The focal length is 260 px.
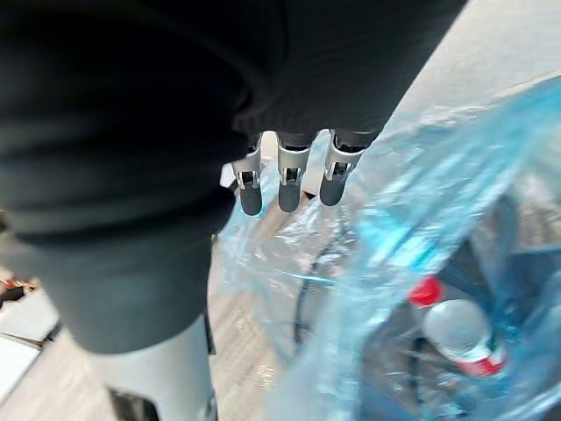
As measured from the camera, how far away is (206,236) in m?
0.063

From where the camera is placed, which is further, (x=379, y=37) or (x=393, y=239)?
(x=393, y=239)

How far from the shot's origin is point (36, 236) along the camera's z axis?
0.166 feet

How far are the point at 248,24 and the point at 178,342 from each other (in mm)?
71

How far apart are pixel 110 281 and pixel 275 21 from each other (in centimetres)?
6.0

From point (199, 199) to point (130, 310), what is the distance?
31 mm

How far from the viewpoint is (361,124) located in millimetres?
83

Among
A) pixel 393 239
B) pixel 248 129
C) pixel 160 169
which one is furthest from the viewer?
pixel 393 239

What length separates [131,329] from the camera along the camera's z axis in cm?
6.3

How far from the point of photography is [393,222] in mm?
167

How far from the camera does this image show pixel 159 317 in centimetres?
6.5

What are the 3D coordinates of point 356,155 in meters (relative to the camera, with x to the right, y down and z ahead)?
(0.042, -0.032, 0.131)

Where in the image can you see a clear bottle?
[462, 338]

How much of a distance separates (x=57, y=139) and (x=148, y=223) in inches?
0.80

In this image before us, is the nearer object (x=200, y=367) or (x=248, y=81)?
(x=248, y=81)

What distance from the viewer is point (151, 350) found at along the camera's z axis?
6.5cm

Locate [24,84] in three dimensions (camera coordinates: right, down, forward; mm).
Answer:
(-38, -21, 40)

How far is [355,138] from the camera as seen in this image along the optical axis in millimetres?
106
